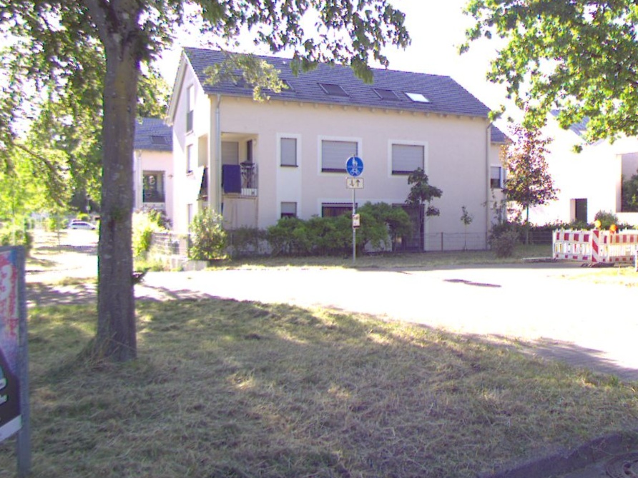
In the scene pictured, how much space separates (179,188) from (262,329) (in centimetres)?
3120

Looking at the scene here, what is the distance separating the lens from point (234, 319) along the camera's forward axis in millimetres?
9452

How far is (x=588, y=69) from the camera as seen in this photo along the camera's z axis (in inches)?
708

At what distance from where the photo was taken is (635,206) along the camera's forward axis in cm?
5043

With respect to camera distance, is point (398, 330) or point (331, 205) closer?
point (398, 330)

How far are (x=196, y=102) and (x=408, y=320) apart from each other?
86.4ft

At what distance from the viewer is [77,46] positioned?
18.5 meters

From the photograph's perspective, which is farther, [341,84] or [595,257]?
[341,84]

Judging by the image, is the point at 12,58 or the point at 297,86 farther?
the point at 297,86

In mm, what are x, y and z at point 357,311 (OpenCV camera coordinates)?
(620, 1094, 11151)

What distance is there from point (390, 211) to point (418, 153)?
563cm

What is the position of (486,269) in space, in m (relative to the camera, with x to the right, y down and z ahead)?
(4.57, 0.80, 19.01)

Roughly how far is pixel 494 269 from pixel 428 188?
13455mm

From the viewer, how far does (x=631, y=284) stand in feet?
48.4

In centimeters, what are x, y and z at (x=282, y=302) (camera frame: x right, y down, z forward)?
(-56, 97, 1153)

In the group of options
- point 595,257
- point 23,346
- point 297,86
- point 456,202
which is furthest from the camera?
point 456,202

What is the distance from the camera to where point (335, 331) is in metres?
8.53

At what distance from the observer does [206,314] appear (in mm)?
10240

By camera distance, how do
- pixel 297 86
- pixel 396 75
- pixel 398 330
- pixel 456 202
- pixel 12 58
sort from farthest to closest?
pixel 396 75 → pixel 456 202 → pixel 297 86 → pixel 12 58 → pixel 398 330

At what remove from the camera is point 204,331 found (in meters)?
8.57

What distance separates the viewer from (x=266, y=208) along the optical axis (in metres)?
32.6

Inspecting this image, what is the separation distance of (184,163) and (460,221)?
14356mm

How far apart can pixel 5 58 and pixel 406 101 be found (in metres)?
19.3
